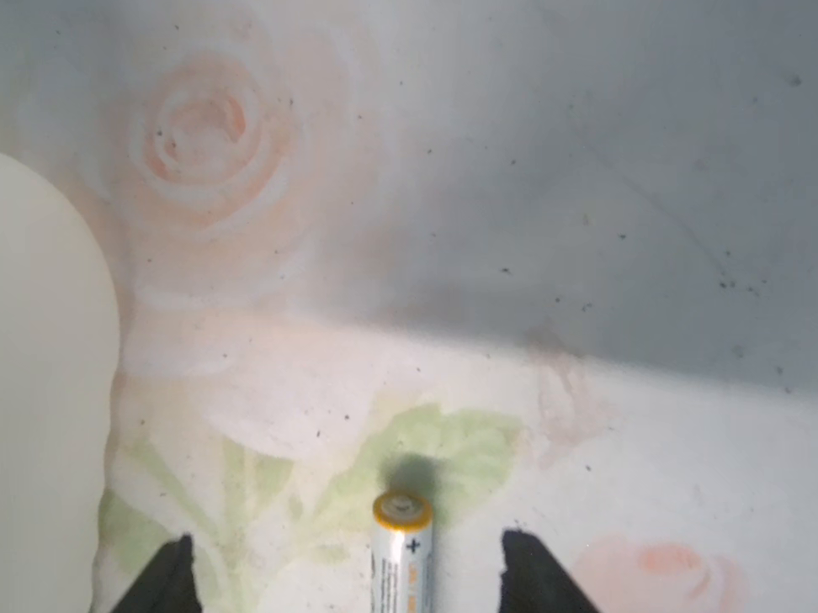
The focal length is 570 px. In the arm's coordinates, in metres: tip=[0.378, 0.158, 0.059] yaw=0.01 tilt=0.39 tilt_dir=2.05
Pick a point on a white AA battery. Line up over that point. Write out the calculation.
White AA battery: pixel (402, 515)
Going straight down, the gripper lands at: (368, 429)
Offset right in the picture ≈ 0.010 m
Offset up in the picture ≈ -0.015 m
Picture right, in the arm's axes = (cos(yaw), sin(yaw)) = (cos(0.01), sin(0.01)) = (1.000, 0.010)
Picture up, in the arm's axes = (-sin(yaw), cos(yaw)) = (-0.010, 1.000)
Move = offset right · picture right + offset up · picture up = 0.010 · (1.000, 0.010) + (-0.015) · (-0.010, 1.000) = (0.010, -0.015) m
Goal = tip + move = (0.378, 0.158) + (0.010, -0.015) = (0.388, 0.143) m
Distance to move = √(0.010² + (-0.015)²) = 0.018 m
Lined up before moving (within 0.02 m)? 0.018 < 0.02, so yes
